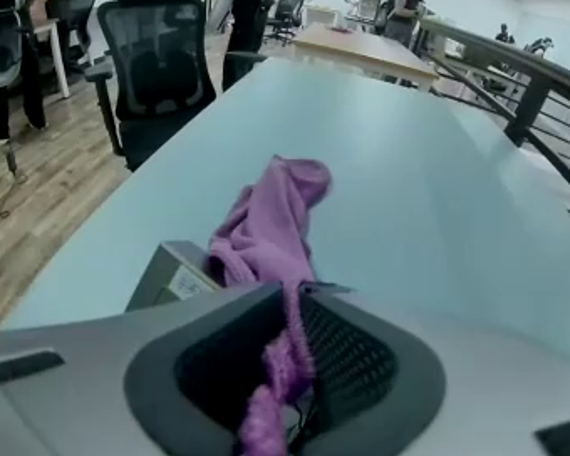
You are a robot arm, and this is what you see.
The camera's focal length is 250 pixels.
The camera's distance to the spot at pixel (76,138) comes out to 1.46m.
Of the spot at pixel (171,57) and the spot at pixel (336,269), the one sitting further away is the spot at pixel (171,57).
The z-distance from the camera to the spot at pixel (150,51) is 0.89m.
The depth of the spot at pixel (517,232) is 0.33m.
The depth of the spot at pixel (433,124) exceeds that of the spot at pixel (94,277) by 0.33m.
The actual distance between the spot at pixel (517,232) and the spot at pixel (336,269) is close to 0.33m.
